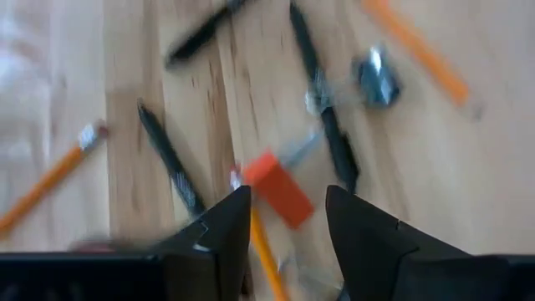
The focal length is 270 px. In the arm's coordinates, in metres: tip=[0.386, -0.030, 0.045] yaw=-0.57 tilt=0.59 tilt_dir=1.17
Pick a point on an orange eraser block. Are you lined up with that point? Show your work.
Orange eraser block: pixel (266, 176)
Spot straight below the gripper: (296, 205)
Error right in the picture ≈ -0.016 m
Error up in the picture ≈ 0.015 m
Picture right, in the arm's axes = (cos(yaw), sin(yaw)) = (cos(-0.57), sin(-0.57)) = (0.842, -0.540)
Picture up, in the arm's axes = (-sin(yaw), cos(yaw)) = (0.540, 0.842)
Move = error right × picture right + error up × picture up = -0.016 × (0.842, -0.540) + 0.015 × (0.540, 0.842) = (-0.005, 0.021) m
Goal = tip + move = (0.386, -0.030) + (-0.005, 0.021) = (0.381, -0.009) m
Length of the move = √((-0.005)² + 0.021²) = 0.022 m
Lined up (within 0.02 m)? 0.022 ≥ 0.02, so no
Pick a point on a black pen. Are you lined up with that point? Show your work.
Black pen: pixel (159, 137)
Spot straight below the gripper: (296, 205)
Error right in the picture ≈ -0.089 m
Error up in the picture ≈ 0.044 m
Picture right, in the arm's axes = (cos(yaw), sin(yaw)) = (cos(-0.57), sin(-0.57)) = (0.842, -0.540)
Picture up, in the arm's axes = (-sin(yaw), cos(yaw)) = (0.540, 0.842)
Move = error right × picture right + error up × picture up = -0.089 × (0.842, -0.540) + 0.044 × (0.540, 0.842) = (-0.051, 0.085) m
Goal = tip + move = (0.386, -0.030) + (-0.051, 0.085) = (0.335, 0.055) m
Length of the move = √((-0.051)² + 0.085²) = 0.099 m
Lined up (within 0.02 m)? 0.099 ≥ 0.02, so no
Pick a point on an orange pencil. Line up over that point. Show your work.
Orange pencil: pixel (94, 132)
Spot straight below the gripper: (296, 205)
Error right in the picture ≈ -0.138 m
Error up in the picture ≈ 0.050 m
Picture right, in the arm's axes = (cos(yaw), sin(yaw)) = (cos(-0.57), sin(-0.57)) = (0.842, -0.540)
Picture up, in the arm's axes = (-sin(yaw), cos(yaw)) = (0.540, 0.842)
Move = error right × picture right + error up × picture up = -0.138 × (0.842, -0.540) + 0.050 × (0.540, 0.842) = (-0.089, 0.117) m
Goal = tip + move = (0.386, -0.030) + (-0.089, 0.117) = (0.297, 0.087) m
Length of the move = √((-0.089)² + 0.117²) = 0.147 m
Lined up before moving (within 0.02 m)? 0.147 ≥ 0.02, so no
